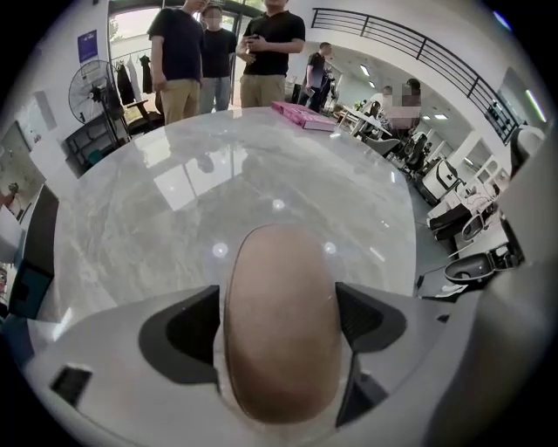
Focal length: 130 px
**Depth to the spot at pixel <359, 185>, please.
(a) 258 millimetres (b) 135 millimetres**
a

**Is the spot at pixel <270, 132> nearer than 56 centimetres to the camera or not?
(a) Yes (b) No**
a

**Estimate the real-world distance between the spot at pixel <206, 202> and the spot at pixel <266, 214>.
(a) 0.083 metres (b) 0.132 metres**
a

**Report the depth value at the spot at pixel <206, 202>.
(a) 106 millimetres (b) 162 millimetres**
b

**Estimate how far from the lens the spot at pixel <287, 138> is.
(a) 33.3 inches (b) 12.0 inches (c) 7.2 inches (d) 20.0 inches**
b

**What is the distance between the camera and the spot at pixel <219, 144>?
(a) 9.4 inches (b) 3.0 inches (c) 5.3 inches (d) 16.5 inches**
a

